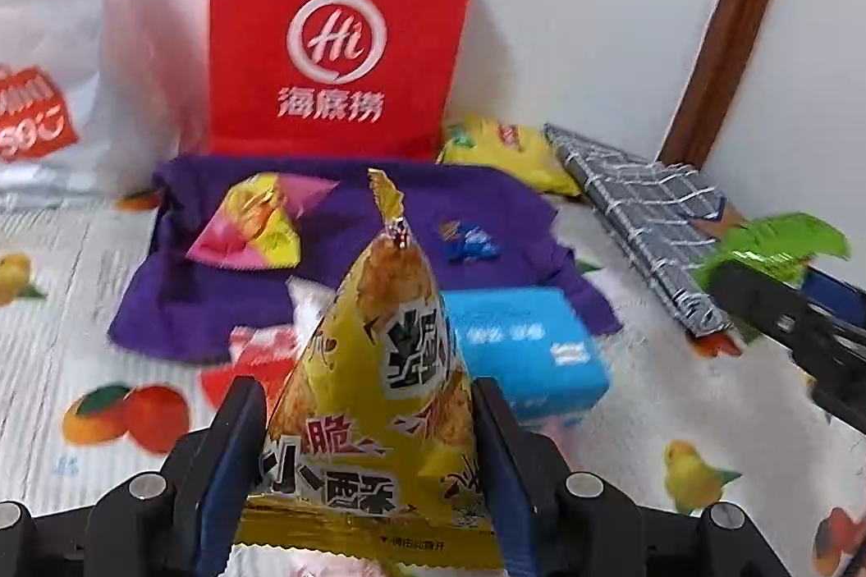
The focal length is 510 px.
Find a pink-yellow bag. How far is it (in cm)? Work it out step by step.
Pixel: (258, 229)
Edge pixels: (238, 269), (281, 175)
Size in pixels = √((281 − 238)² + (269 − 175)²) = 103 px
Physical size ≈ 7.6 cm
Depth = focal length × physical size / size in pixels = 510 × 7.6 / 103 = 37.6 cm
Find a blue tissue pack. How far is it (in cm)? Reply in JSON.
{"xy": [525, 352], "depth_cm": 28.1}
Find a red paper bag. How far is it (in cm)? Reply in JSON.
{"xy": [336, 36], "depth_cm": 41.4}
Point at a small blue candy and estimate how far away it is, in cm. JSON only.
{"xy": [468, 245], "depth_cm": 43.2}
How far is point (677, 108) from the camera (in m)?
0.659
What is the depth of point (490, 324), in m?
0.294
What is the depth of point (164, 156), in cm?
44.8
